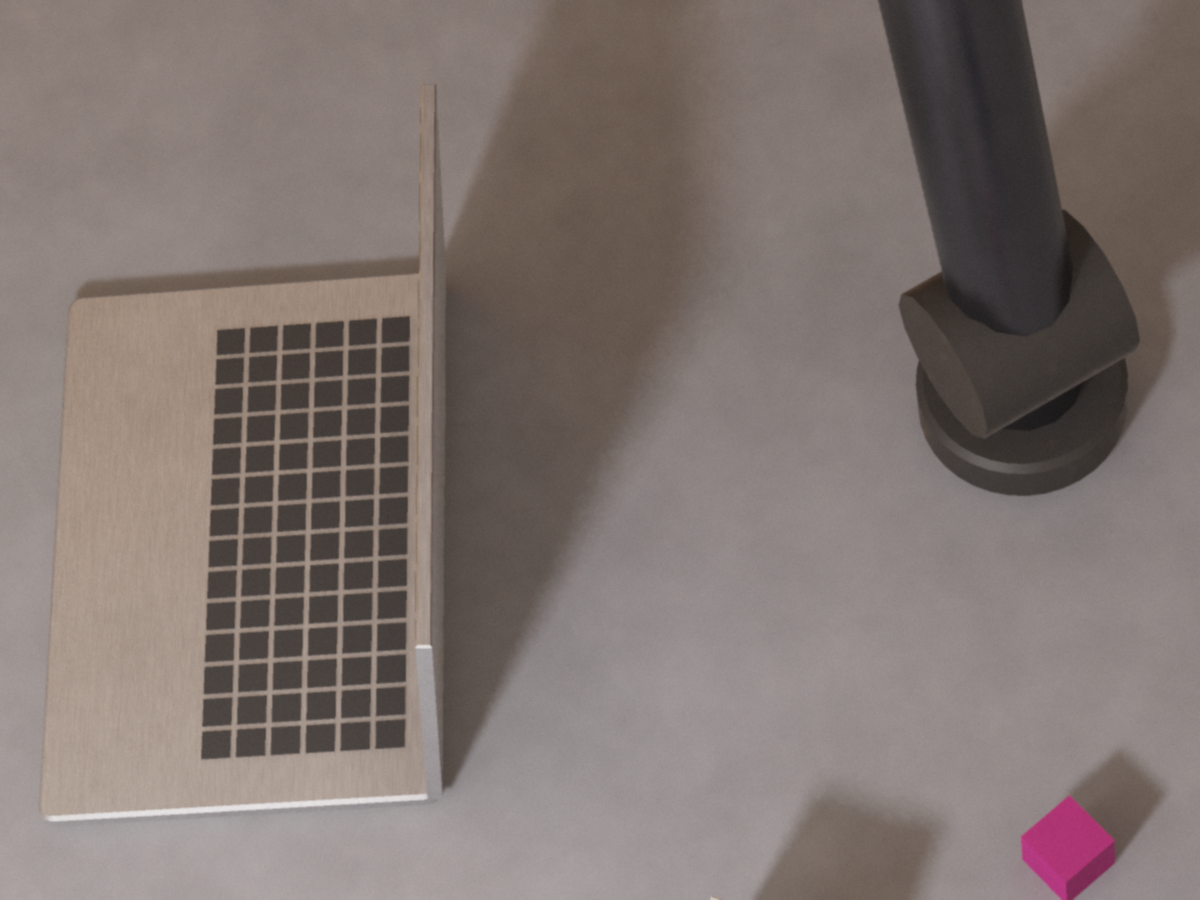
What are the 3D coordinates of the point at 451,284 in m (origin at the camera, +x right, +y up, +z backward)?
(-0.085, 0.095, -2.135)

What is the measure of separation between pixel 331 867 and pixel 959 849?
33.2 cm

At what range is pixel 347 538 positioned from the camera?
2.055m

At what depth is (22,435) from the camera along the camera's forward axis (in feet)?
6.971

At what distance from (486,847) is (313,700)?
0.126 m

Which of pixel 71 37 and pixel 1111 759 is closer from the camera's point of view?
pixel 1111 759

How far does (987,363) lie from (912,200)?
0.222 meters

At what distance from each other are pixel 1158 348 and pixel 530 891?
460 millimetres

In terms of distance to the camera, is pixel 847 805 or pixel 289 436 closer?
pixel 847 805

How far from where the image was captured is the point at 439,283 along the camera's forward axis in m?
1.988

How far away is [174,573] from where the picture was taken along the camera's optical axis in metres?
2.060

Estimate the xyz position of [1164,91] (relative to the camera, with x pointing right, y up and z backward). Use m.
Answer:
(0.323, 0.205, -2.134)

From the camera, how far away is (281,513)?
6.781ft

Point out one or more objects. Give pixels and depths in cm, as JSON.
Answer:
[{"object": "block", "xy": [1068, 849], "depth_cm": 190.0}]

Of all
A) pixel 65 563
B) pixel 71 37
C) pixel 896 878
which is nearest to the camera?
pixel 896 878

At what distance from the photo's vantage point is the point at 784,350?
208.9 centimetres

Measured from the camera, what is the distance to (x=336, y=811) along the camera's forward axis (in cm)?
199.7

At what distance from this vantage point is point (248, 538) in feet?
6.767
